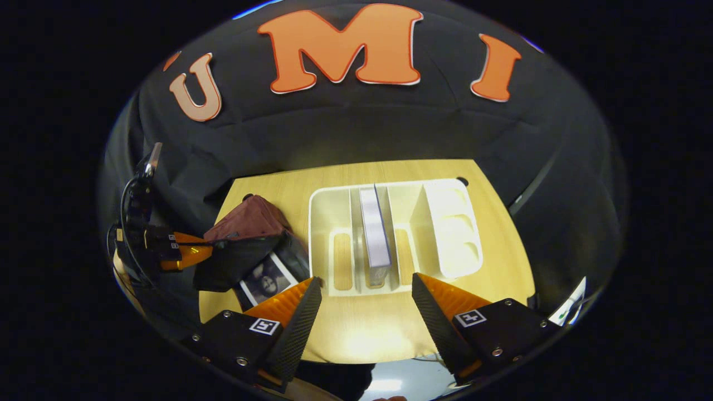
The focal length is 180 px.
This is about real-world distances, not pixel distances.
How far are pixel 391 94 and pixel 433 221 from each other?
0.34m

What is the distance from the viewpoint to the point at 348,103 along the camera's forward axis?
0.37 metres

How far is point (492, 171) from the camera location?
62.6 centimetres

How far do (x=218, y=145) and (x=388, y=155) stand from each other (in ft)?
1.94

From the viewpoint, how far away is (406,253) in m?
0.44

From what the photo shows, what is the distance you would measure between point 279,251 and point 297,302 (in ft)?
1.15

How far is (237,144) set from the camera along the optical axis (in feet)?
1.49

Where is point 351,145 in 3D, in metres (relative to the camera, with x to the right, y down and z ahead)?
(-0.018, -0.215, 0.532)

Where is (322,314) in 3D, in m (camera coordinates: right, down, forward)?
(-0.086, 0.309, 0.358)

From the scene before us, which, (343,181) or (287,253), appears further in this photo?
(343,181)

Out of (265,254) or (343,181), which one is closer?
(265,254)

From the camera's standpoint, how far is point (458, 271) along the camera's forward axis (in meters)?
0.26

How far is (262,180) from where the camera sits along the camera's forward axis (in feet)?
2.10

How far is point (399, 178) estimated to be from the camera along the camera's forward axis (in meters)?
0.59

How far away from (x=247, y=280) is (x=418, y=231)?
0.46 meters

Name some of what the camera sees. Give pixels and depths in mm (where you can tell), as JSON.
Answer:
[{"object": "cream-white bookshelf", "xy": [390, 234]}, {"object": "pale wood-grain table", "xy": [356, 323], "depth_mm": 341}]

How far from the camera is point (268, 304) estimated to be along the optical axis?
0.303ft
